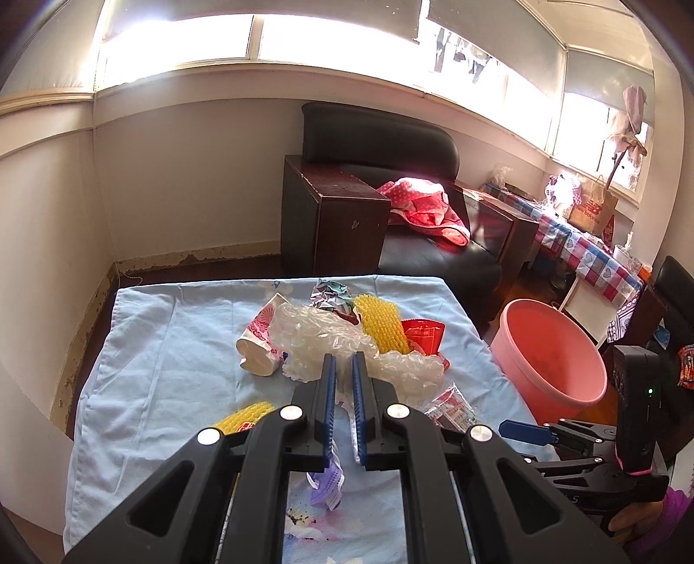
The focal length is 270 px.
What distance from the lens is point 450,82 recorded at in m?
1.097

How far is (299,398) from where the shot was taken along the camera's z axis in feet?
0.299

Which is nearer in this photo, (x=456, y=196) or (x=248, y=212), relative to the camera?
(x=456, y=196)

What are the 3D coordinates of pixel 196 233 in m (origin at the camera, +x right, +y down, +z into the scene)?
(-0.741, -0.306, 1.169)

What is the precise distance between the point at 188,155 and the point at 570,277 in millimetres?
2568

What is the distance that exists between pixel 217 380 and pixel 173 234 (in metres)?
1.191

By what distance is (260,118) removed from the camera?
0.931m

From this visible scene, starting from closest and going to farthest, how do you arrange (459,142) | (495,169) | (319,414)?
(319,414) < (459,142) < (495,169)

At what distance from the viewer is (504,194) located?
4.897 ft

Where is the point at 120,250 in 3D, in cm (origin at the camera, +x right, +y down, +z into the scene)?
(-116.1, -22.7, 101.5)

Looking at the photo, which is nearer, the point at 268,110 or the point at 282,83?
the point at 282,83

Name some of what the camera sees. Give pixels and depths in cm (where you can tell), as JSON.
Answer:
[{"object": "black sofa", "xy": [391, 143], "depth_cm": 103.9}, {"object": "crumpled clear plastic wrap", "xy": [330, 334]}, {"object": "dark wooden side table", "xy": [334, 217], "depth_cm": 60.3}]

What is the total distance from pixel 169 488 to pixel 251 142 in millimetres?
1242

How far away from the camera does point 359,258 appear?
689 mm

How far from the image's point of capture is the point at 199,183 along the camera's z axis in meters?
1.014

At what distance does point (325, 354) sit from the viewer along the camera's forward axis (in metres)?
0.120

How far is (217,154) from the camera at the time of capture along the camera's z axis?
37.87 inches

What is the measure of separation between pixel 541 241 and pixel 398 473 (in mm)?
1673
